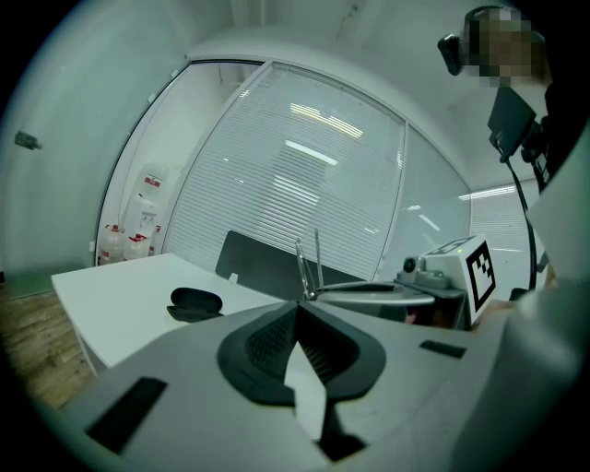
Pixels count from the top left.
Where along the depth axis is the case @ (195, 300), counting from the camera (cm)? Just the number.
37.0
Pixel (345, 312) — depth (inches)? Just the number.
3.4
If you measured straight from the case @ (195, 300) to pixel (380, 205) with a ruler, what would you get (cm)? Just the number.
99.1
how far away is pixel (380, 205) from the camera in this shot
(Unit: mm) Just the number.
750
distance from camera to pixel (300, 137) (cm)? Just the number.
70.3
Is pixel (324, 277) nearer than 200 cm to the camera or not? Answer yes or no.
Yes
